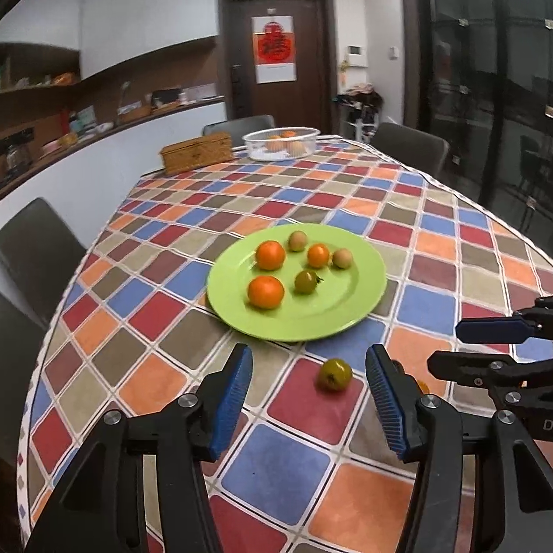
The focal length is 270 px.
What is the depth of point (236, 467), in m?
0.174
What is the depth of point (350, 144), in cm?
95.3
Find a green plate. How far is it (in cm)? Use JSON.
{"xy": [347, 295], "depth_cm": 31.2}
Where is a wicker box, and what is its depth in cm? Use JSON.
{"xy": [213, 148], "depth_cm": 81.4}
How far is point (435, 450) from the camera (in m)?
0.056
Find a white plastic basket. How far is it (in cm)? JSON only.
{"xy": [262, 147], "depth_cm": 76.9}
